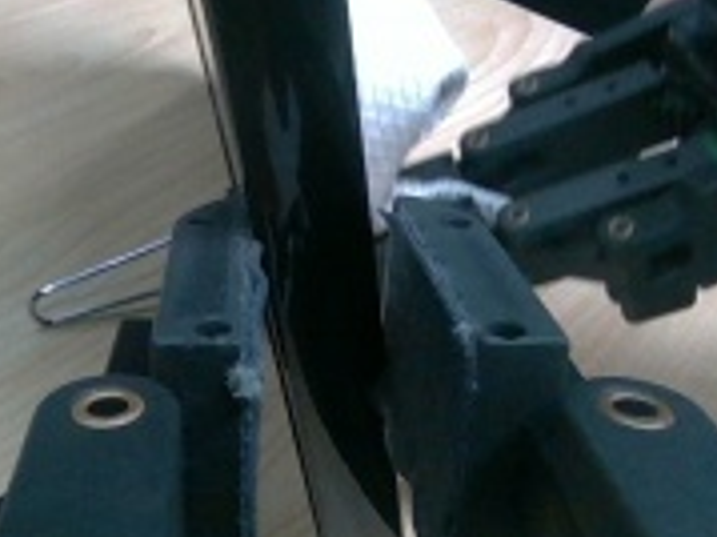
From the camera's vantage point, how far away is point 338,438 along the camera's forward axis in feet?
0.352

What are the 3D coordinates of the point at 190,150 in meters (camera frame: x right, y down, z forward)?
(-0.070, -0.049, 0.352)

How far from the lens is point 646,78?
8.68 inches

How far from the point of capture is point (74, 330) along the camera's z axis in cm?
26.1

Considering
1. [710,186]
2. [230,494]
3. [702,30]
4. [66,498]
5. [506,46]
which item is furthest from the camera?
[506,46]

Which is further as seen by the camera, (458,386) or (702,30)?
(702,30)

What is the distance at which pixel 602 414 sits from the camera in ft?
0.244

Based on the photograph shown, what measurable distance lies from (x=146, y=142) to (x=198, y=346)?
29.0 cm

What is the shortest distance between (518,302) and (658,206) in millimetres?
122

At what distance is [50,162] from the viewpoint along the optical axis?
324 millimetres

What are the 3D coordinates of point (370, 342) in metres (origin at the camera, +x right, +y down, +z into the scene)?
(0.001, 0.008, 0.101)

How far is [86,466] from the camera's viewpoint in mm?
63

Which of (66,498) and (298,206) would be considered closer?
(66,498)

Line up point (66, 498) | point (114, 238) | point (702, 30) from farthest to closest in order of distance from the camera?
point (114, 238), point (702, 30), point (66, 498)

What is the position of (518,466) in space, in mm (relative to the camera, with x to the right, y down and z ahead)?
(14, 18, 81)

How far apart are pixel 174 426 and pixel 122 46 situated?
374mm

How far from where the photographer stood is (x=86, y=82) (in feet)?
1.232

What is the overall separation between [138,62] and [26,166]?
0.336 ft

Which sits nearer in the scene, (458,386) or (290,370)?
(458,386)

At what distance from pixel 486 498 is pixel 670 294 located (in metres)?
0.136

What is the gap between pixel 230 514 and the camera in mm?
82

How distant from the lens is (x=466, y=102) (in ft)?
1.435
